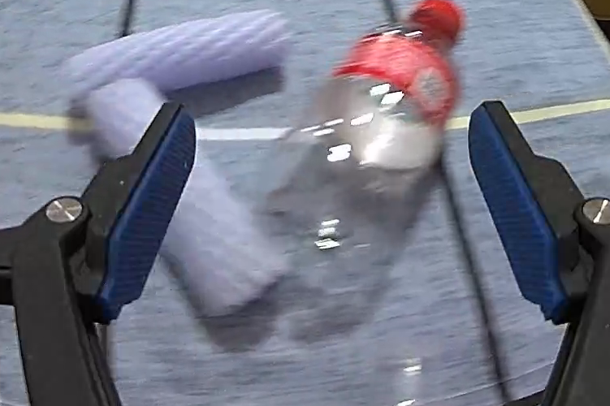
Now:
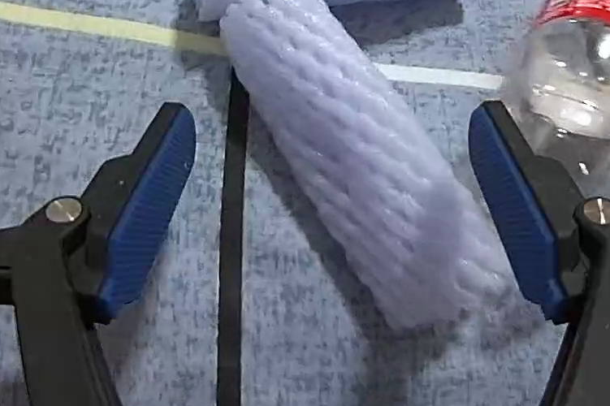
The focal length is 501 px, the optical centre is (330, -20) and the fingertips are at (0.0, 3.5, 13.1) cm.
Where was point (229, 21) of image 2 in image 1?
[91, 108]
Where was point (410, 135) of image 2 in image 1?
[213, 181]
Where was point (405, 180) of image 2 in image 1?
[207, 213]
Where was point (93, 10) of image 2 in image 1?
[14, 110]
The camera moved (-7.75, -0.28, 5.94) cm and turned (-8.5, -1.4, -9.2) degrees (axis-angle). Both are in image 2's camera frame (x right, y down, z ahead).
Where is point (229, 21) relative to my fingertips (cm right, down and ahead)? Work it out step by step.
Same point in image 1: (91, 108)
Lens distortion: too large to triangulate
Estimated depth ≈ 15.1 cm
Right of the camera = (x - centre x) × depth / focal length = (229 - 330) × 15.1 / 501 = -3.0 cm
Down from the camera = (y - centre y) × depth / focal length = (21 - (-20)) × 15.1 / 501 = 1.2 cm
Offset = (right, down, depth) - fingertips = (-3.0, 1.2, 15.1) - (0.0, 3.5, 13.1) = (-3.0, -2.3, 2.0) cm
Between the fingers? no
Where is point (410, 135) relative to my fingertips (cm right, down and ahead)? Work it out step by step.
Same point in image 1: (213, 181)
Lens distortion: too large to triangulate
Estimated depth ≈ 13.0 cm
Right of the camera ≈ 2.2 cm
Down from the camera ≈ 4.2 cm
Offset = (right, down, depth) - fingertips = (2.2, 4.2, 13.0) - (0.0, 3.5, 13.1) = (2.2, 0.7, -0.1) cm
Between the fingers? maybe
